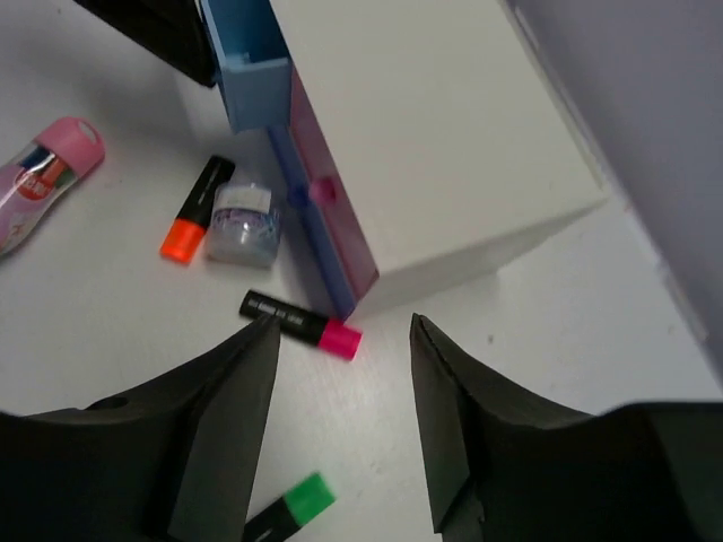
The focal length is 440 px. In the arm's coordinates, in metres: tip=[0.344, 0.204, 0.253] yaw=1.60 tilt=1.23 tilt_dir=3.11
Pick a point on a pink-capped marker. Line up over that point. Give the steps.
Pink-capped marker: pixel (328, 333)
Spot straight below the gripper: (302, 389)
Error right in the image ≈ 0.018 m
Error up in the image ≈ 0.044 m
Image right, in the arm's axes = (cos(yaw), sin(yaw)) = (cos(1.60), sin(1.60)) = (-0.029, 1.000)
Image up, in the arm's axes = (-sin(yaw), cos(yaw)) = (-1.000, -0.029)
Move = error right × image right + error up × image up = 0.018 × (-0.029, 1.000) + 0.044 × (-1.000, -0.029) = (-0.045, 0.017) m
New position = tip + move = (0.344, 0.204) + (-0.045, 0.017) = (0.299, 0.221) m
Length of the move = √((-0.045)² + 0.017²) = 0.048 m
Lined up before the move (within 0.02 m)? 0.048 ≥ 0.02, so no
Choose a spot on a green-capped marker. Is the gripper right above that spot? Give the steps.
Green-capped marker: pixel (282, 519)
Spot straight below the gripper: (302, 389)
Error right in the image ≈ -0.009 m
Error up in the image ≈ -0.097 m
Image right, in the arm's axes = (cos(yaw), sin(yaw)) = (cos(1.60), sin(1.60)) = (-0.029, 1.000)
Image up, in the arm's axes = (-sin(yaw), cos(yaw)) = (-1.000, -0.029)
Move = error right × image right + error up × image up = -0.009 × (-0.029, 1.000) + (-0.097) × (-1.000, -0.029) = (0.097, -0.006) m
New position = tip + move = (0.344, 0.204) + (0.097, -0.006) = (0.441, 0.198) m
Length of the move = √(0.097² + (-0.006)²) = 0.097 m
Lined up (within 0.02 m)? 0.097 ≥ 0.02, so no
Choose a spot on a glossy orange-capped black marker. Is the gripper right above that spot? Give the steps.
Glossy orange-capped black marker: pixel (192, 223)
Spot straight below the gripper: (302, 389)
Error right in the image ≈ -0.102 m
Error up in the image ≈ 0.134 m
Image right, in the arm's axes = (cos(yaw), sin(yaw)) = (cos(1.60), sin(1.60)) = (-0.029, 1.000)
Image up, in the arm's axes = (-sin(yaw), cos(yaw)) = (-1.000, -0.029)
Move = error right × image right + error up × image up = -0.102 × (-0.029, 1.000) + 0.134 × (-1.000, -0.029) = (-0.131, -0.106) m
New position = tip + move = (0.344, 0.204) + (-0.131, -0.106) = (0.213, 0.098) m
Length of the move = √((-0.131)² + (-0.106)²) = 0.169 m
Lined up (within 0.02 m)? 0.169 ≥ 0.02, so no
